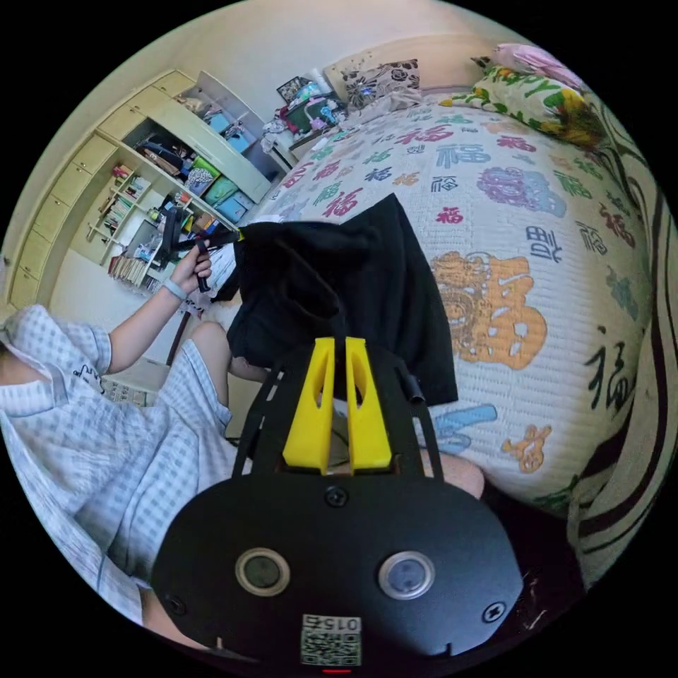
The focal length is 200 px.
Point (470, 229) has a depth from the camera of 24.5 cm.
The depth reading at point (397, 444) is 6.2 cm.
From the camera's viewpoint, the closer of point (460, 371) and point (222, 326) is point (460, 371).
